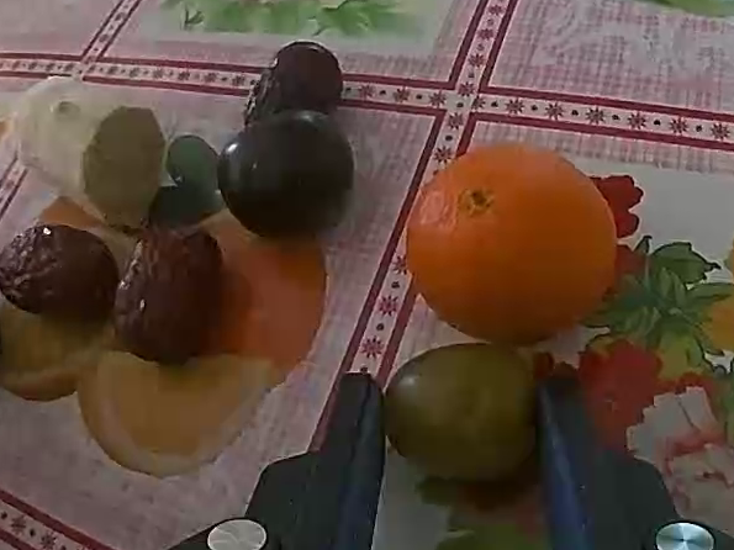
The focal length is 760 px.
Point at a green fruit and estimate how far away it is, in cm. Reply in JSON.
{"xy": [459, 406], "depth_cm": 11.4}
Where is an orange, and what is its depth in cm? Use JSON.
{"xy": [507, 244], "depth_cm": 12.0}
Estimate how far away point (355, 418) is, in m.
0.107
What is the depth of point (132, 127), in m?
0.160
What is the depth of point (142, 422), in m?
0.141
